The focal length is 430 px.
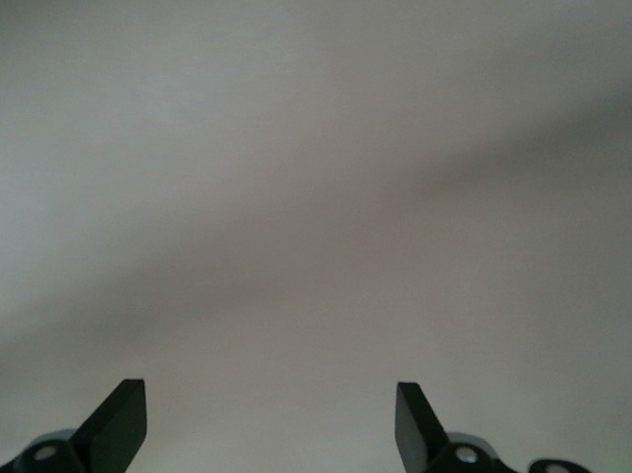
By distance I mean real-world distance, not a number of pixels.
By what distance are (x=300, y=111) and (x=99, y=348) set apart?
44.8 centimetres

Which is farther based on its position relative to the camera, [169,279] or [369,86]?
[169,279]

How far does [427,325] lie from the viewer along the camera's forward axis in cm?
52.6

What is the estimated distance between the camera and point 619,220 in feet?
1.464

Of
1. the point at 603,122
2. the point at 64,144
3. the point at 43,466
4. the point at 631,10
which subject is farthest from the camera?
the point at 64,144

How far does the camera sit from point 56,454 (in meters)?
0.103

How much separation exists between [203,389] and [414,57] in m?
0.512

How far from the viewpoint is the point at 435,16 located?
395 mm

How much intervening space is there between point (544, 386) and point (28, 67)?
2.335 feet

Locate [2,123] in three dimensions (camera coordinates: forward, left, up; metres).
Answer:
(0.490, 0.369, 0.133)

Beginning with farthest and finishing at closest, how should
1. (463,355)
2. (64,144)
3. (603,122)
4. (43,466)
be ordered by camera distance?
1. (463,355)
2. (64,144)
3. (603,122)
4. (43,466)

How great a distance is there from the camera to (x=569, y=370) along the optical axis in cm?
52.3

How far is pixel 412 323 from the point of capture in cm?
52.7

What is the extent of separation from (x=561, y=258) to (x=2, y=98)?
0.651m

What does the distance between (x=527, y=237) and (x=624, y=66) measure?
0.179 m

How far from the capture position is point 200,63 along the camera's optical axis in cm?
43.8

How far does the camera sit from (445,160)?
0.446 m

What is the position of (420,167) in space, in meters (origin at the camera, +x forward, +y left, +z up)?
(0.452, -0.109, 0.073)

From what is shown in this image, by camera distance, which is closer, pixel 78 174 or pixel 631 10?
pixel 631 10

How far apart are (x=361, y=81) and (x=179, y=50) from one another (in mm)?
190

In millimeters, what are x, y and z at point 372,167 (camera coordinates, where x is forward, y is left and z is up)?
(459, -60, 74)

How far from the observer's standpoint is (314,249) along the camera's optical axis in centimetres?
50.6
